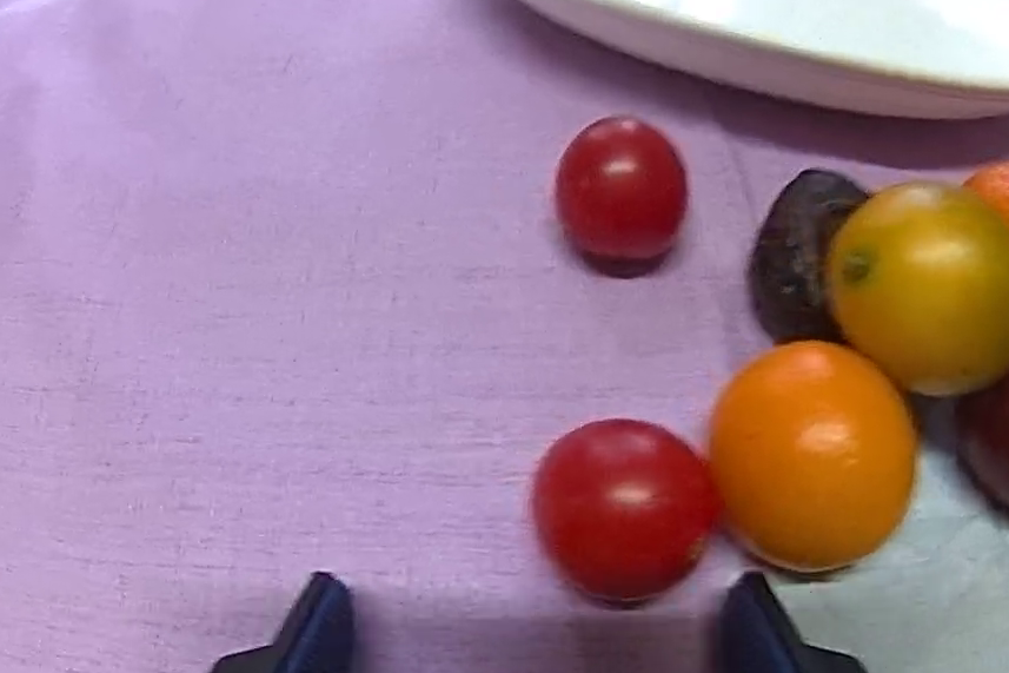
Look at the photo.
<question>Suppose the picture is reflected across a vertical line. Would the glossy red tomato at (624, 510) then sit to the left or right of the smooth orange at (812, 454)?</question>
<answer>right</answer>
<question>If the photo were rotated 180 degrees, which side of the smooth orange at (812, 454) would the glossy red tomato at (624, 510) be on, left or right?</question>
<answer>right</answer>
